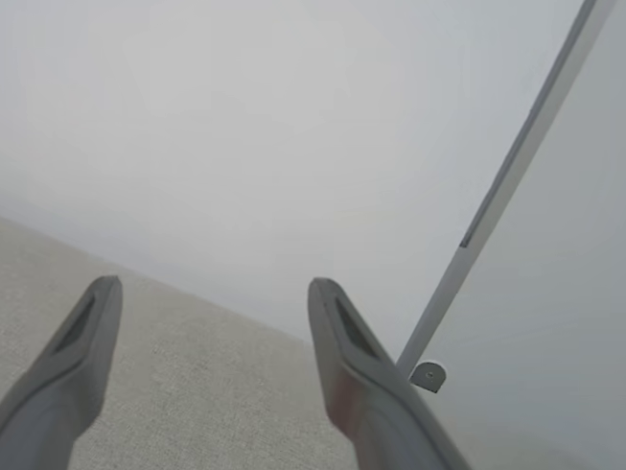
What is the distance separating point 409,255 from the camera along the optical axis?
2.178ft

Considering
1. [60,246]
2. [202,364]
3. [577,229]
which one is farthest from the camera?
[577,229]

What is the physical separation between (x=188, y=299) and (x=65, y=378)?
441mm

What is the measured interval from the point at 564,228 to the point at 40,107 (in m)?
0.753

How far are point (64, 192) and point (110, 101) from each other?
0.585 feet

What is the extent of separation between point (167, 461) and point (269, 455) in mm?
74

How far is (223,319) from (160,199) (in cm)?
29.0

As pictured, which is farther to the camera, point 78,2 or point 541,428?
point 541,428

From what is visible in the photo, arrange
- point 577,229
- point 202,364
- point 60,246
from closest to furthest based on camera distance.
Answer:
point 202,364 → point 60,246 → point 577,229

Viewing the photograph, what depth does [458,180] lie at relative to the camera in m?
0.623

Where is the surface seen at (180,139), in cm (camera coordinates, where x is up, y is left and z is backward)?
(13.8, 18.8, -65.8)

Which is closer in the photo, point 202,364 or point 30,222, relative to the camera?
point 202,364

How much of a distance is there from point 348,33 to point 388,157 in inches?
6.17

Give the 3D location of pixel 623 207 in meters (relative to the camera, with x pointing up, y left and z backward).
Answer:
(0.032, -0.366, -0.649)

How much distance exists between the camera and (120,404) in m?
0.317

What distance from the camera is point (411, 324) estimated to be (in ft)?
2.289

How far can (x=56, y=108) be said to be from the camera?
66.9cm

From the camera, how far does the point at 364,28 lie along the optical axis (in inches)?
22.86

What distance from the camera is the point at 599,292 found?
689 mm

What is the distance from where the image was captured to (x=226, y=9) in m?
0.592

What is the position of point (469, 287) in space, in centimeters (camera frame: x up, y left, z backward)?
(-7.2, -21.0, -71.2)

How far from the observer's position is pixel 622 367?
2.360 feet

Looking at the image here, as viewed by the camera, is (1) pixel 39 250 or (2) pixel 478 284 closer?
(1) pixel 39 250
